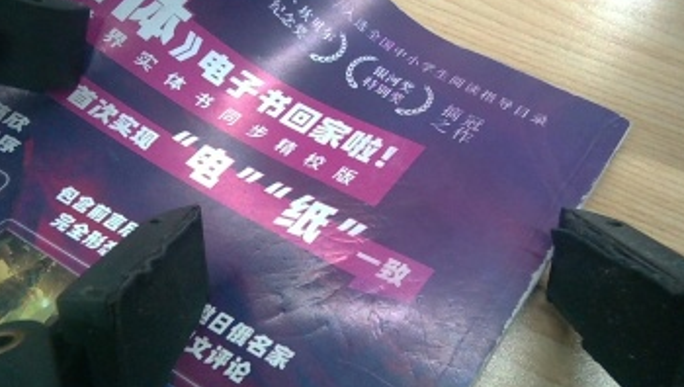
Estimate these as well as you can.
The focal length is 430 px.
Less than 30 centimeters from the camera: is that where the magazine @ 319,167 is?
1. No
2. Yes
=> 2.
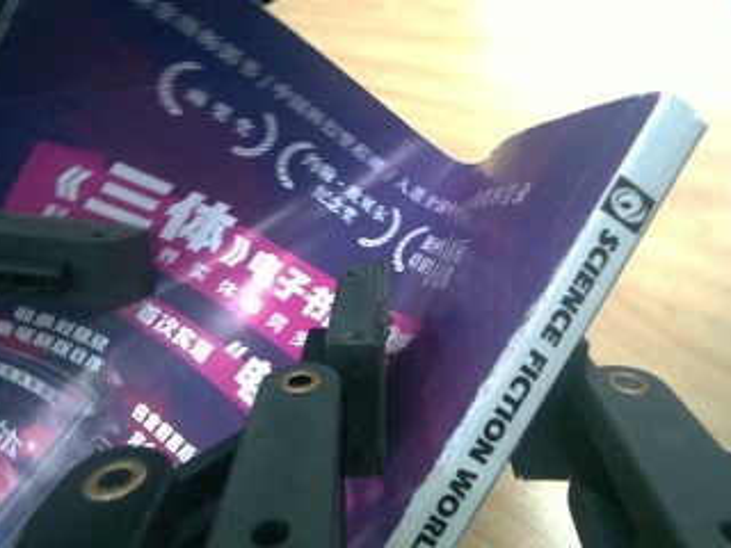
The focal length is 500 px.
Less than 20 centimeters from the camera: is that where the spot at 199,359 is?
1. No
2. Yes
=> 2.
